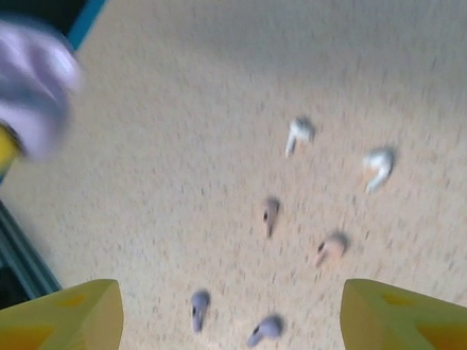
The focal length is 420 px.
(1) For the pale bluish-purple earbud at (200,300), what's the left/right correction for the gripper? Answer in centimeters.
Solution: left: 2.5
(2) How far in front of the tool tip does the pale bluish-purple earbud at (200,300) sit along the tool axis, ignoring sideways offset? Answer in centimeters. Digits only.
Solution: 21.0
